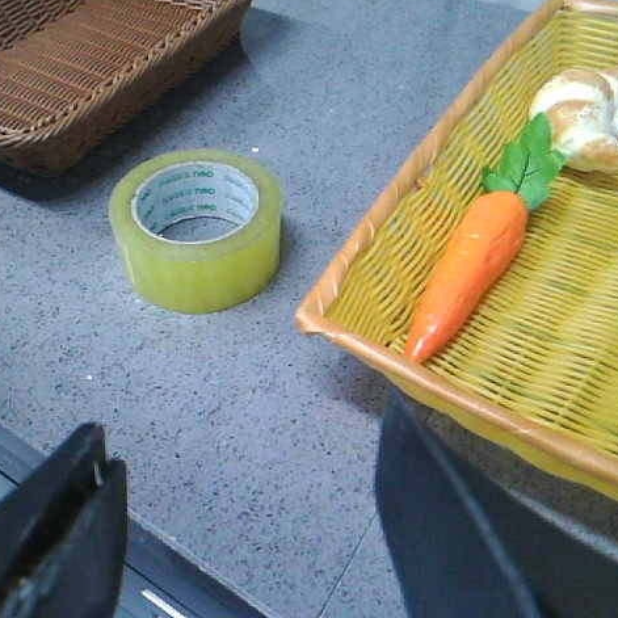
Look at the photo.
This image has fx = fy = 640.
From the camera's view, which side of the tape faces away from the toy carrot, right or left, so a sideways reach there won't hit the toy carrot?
Left.
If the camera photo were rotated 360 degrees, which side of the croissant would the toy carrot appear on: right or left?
Left.
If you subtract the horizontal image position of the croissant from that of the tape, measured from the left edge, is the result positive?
No.
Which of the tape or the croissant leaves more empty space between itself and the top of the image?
The tape.
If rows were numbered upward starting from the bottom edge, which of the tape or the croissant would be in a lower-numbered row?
The tape.
